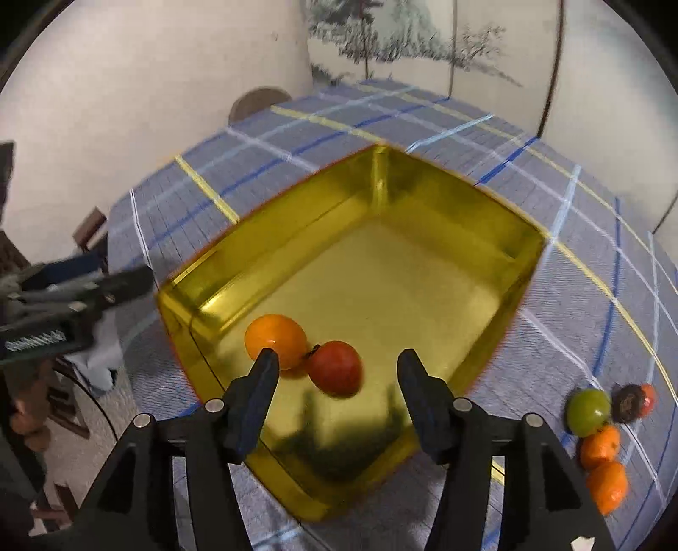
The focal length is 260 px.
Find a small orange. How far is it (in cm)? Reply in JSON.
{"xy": [276, 332], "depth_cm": 14.6}
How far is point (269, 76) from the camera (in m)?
1.19
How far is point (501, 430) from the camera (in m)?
0.06
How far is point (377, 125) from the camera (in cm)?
34.2
